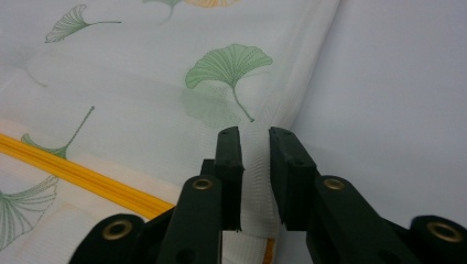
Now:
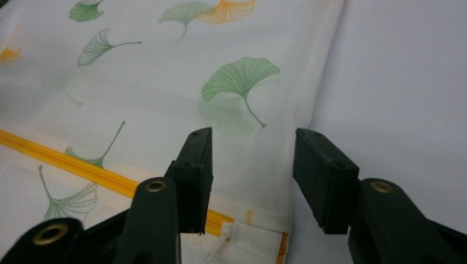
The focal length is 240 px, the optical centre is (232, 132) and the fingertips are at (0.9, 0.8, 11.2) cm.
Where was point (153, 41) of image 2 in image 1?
[134, 21]
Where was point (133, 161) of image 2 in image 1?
[102, 152]
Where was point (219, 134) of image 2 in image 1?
[202, 126]
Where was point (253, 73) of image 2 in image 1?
[244, 61]
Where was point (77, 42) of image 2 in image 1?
[48, 17]
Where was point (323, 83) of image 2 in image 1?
[317, 77]
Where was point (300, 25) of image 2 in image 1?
[295, 14]
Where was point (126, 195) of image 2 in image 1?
[91, 191]
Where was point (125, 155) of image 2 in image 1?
[92, 145]
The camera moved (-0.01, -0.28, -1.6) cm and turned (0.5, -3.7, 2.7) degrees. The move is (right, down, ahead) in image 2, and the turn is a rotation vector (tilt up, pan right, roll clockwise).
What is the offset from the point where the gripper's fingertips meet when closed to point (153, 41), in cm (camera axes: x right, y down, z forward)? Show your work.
Match in image 1: (134, 21)
Lens distortion: small
Without the rotation = (134, 21) rotated by (-0.5, 3.7, -2.7) degrees = (147, 30)
Shift in y = 30 − 41 = -11 px
Pixels from centre = 30 − 132 = -102 px
Depth = (focal length × move down − pixels from centre × move ahead) ÷ shift = (240 × (-0.28) − (-102) × (-1.6)) ÷ (-11) = (-67.2 − 163.2) ÷ (-11) = -230.4 ÷ (-11) = 20.9 cm
Right of the camera = (x − centre x) × depth ÷ focal length = (153 − 232) × 20.9 ÷ 240 = -6.9 cm
Down from the camera = (y − centre y) × depth ÷ focal length = (41 − 132) × 20.9 ÷ 240 = -7.9 cm
Offset = (right, down, depth) − fingertips = (-6.9, -7.9, 20.9) − (0.9, 0.8, 11.2) = (-7.8, -8.7, 9.7) cm
Between the fingers? no
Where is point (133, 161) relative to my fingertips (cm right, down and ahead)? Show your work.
Match in image 1: (102, 152)
Lens distortion: small
Without the rotation = (102, 152) rotated by (-0.5, 3.7, -2.7) degrees = (122, 159)
Shift in x = 122 − 133 = -11 px
Pixels from centre = 122 − 232 = -110 px
Depth = (focal length × move right − pixels from centre × move ahead) ÷ shift = (240 × (-0.01) − (-110) × (-1.6)) ÷ (-11) = (-2.4 − 176) ÷ (-11) = -178.4 ÷ (-11) = 16.2 cm
Right of the camera = (x − centre x) × depth ÷ focal length = (133 − 232) × 16.2 ÷ 240 = -6.7 cm
Down from the camera = (y − centre y) × depth ÷ focal length = (161 − 132) × 16.2 ÷ 240 = 2.0 cm
Offset = (right, down, depth) − fingertips = (-6.7, 2.0, 16.2) − (0.9, 0.8, 11.2) = (-7.6, 1.2, 5.0) cm
Between the fingers? no
